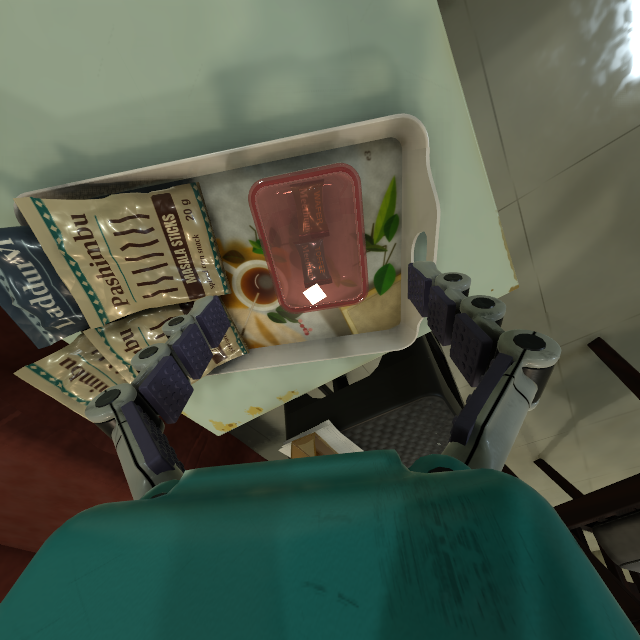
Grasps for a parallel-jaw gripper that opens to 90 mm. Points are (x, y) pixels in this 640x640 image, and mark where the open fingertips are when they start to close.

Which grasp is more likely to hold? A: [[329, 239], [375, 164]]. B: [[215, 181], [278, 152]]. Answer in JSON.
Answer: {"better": "A", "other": "slips"}

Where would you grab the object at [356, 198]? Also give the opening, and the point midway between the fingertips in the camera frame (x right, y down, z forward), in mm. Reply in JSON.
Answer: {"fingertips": [[259, 252], [299, 244]], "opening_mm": 43, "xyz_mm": [-41, -72, 255]}

